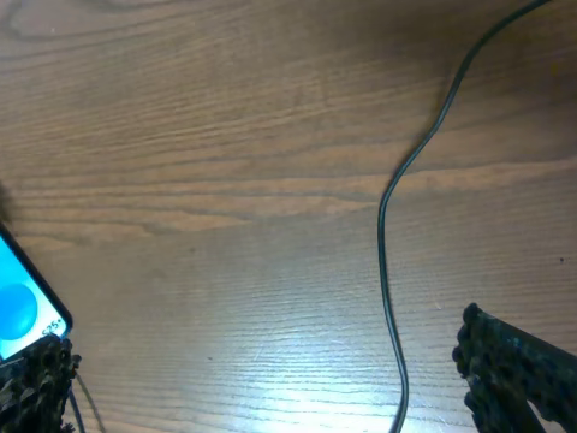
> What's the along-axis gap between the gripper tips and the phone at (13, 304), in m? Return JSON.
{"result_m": 0.244}
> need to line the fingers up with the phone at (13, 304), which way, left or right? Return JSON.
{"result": "left"}
